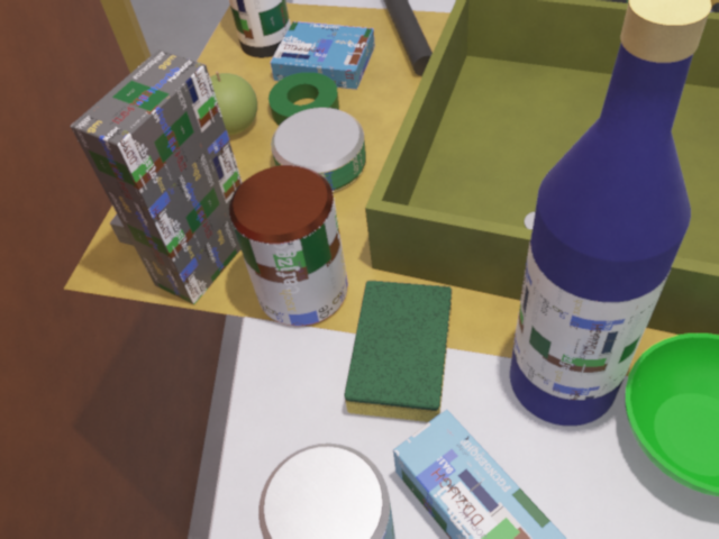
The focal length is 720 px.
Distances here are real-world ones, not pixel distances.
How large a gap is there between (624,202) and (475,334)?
230mm

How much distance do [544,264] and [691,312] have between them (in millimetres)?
185

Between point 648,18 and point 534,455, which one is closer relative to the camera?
point 648,18

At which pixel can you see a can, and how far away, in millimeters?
(291, 243), 480 millimeters

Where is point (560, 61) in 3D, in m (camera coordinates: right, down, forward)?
(0.201, -0.209, 0.717)

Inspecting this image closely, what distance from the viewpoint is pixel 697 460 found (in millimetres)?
468

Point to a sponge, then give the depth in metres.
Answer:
(399, 352), 0.512 metres

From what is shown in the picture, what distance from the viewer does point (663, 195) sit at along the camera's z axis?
333mm

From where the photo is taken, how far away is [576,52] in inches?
27.69

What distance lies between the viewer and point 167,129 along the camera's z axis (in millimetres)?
480

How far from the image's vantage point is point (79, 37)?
982 millimetres

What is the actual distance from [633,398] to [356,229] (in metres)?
0.26

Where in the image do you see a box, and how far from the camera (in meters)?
(167, 171), 0.495 meters

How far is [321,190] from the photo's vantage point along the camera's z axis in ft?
1.64

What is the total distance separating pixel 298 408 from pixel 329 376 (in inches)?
1.32

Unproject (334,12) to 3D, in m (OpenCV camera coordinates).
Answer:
(-0.029, -0.295, 0.822)

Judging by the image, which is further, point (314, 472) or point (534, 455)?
point (534, 455)

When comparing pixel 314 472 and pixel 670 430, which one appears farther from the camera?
pixel 670 430

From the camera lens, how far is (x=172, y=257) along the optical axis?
0.54 m

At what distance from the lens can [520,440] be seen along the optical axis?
0.49 meters
